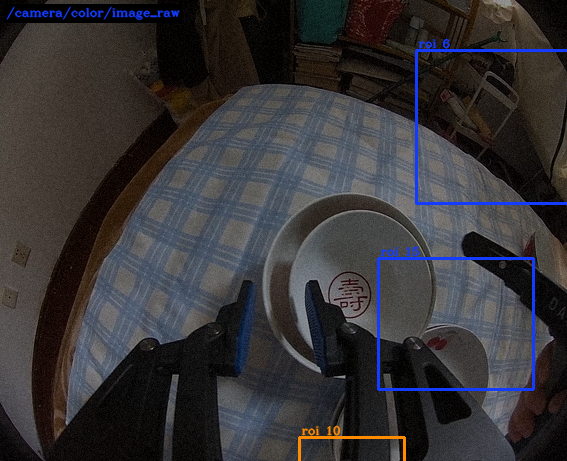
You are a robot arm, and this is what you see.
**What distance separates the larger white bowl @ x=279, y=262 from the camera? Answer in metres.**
0.144 metres

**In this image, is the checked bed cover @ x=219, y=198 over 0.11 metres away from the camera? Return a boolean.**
true

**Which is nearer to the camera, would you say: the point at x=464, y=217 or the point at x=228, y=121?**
the point at x=464, y=217

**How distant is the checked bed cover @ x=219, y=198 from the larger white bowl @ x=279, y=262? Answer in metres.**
0.136 metres

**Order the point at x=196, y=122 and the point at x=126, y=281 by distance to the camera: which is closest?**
the point at x=126, y=281

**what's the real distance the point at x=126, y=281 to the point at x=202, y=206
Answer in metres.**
0.131 metres

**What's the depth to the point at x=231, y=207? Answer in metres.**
0.236 metres

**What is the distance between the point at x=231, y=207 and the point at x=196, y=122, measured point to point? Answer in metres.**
0.260 metres

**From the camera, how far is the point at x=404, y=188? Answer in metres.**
0.245 metres

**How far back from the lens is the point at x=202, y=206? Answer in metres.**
0.244 metres

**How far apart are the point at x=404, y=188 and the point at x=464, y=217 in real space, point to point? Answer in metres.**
0.103 metres

